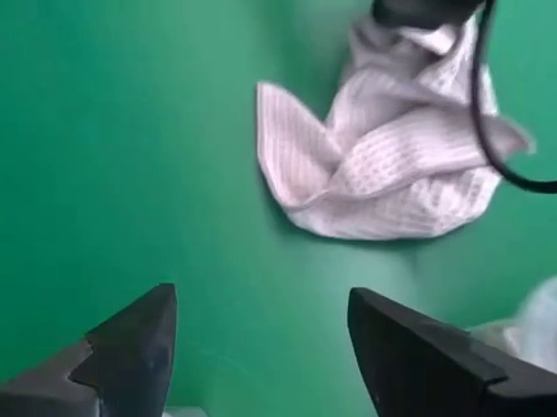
How far left/right must the TCP travel to sit in line with the grey towel near (388, 146), in mm? right 119
find the forward offset of the grey towel near (388, 146) from the fingertips along the approach axis
[mm] Number only. 235
What vertical jog, in the gripper's own frame, puts the fingertips in line with the grey towel near (388, 146), in mm? up 4
